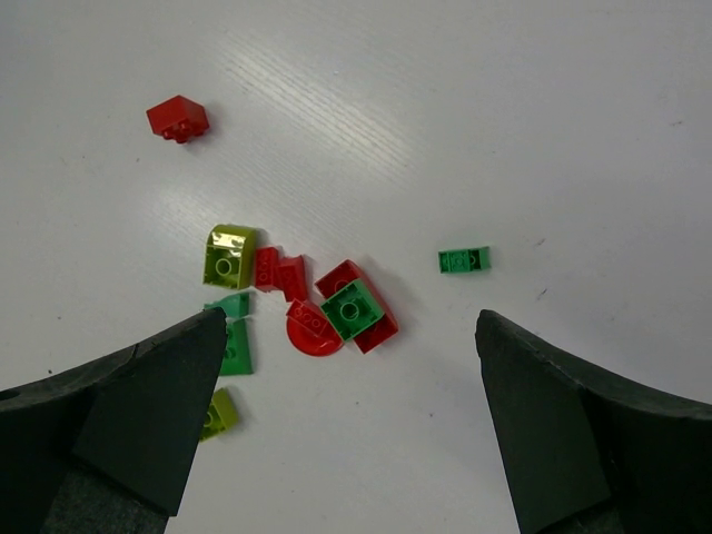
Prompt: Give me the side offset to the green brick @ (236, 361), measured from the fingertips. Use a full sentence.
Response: Measured sideways from the fingers, the position of the green brick @ (236, 361) is 0.097 m to the left.

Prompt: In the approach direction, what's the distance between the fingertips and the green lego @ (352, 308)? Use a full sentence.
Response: Along where the gripper points, the separation between its tips and the green lego @ (352, 308) is 0.092 m.

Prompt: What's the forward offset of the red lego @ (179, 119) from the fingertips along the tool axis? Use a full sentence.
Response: The approach depth from the fingertips to the red lego @ (179, 119) is about 0.209 m.

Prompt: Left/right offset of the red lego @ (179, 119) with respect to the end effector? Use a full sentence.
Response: The left-right offset of the red lego @ (179, 119) with respect to the end effector is 0.135 m to the left.

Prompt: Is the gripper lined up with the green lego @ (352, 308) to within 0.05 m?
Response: no

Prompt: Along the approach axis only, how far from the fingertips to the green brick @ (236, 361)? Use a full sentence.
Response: Depth-wise, along the approach, the green brick @ (236, 361) lies in front of the fingers by 0.081 m.

